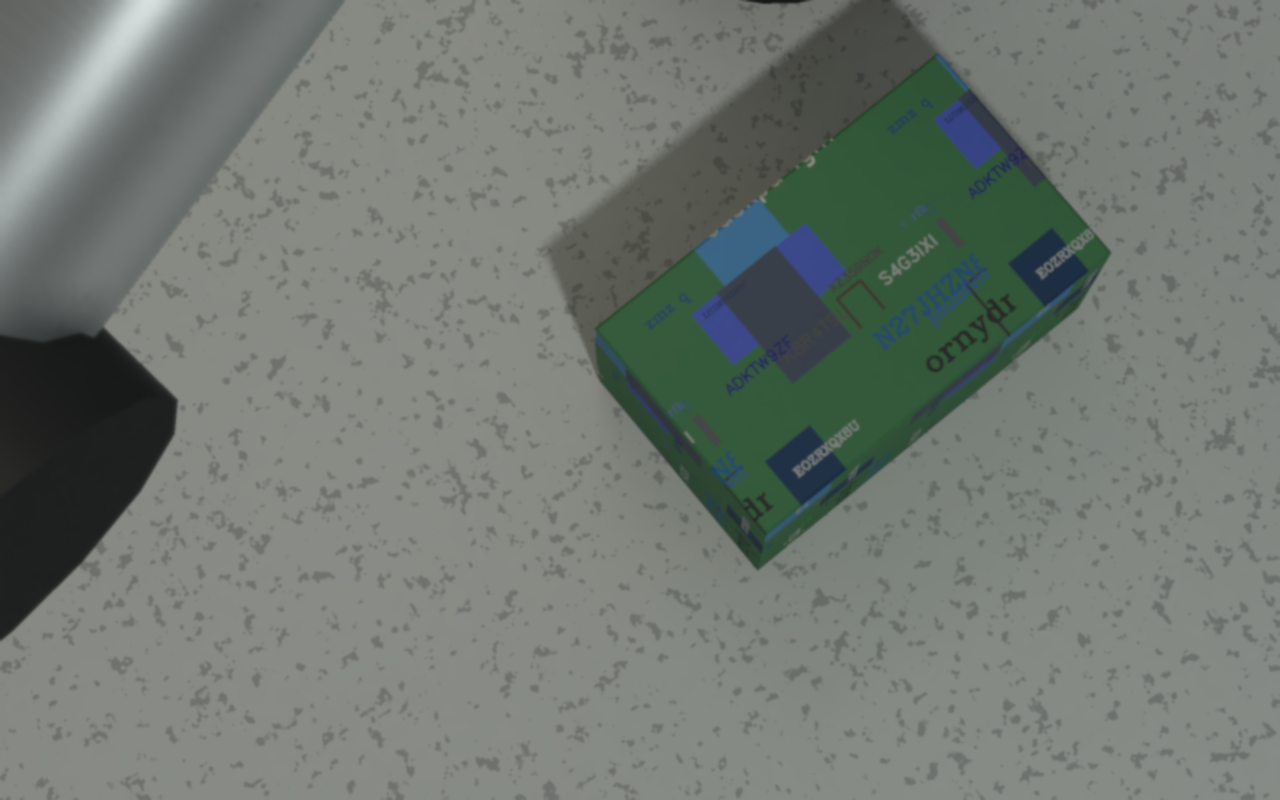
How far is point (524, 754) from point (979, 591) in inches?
5.29

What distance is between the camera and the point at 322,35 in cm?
97.1

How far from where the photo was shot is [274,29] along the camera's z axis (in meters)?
0.576

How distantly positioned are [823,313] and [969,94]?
0.071m

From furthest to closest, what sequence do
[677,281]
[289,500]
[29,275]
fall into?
[289,500]
[677,281]
[29,275]

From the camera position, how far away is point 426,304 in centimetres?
95.7

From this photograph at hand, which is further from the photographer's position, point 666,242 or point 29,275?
point 666,242

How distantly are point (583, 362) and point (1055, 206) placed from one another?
0.483 feet

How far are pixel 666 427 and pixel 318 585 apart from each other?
0.117 metres

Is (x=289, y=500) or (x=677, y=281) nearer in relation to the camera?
(x=677, y=281)

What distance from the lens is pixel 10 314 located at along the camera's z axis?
58.4 cm

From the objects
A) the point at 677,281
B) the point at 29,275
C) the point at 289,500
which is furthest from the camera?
the point at 289,500

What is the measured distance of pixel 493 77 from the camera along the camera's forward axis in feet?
3.179

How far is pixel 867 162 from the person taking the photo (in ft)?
2.917

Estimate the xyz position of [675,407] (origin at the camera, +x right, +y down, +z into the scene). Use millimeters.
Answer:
(9, 2, 878)

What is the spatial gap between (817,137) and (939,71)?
78 millimetres

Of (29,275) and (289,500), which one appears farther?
(289,500)

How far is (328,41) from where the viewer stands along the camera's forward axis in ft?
3.186

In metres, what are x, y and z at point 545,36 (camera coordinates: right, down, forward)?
(-0.027, -0.104, 0.971)

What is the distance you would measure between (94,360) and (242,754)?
0.356 meters

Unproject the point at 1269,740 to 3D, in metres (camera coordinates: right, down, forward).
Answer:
(0.174, 0.094, 0.934)

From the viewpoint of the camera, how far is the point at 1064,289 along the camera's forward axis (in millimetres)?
883

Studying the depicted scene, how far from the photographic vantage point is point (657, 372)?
879 mm
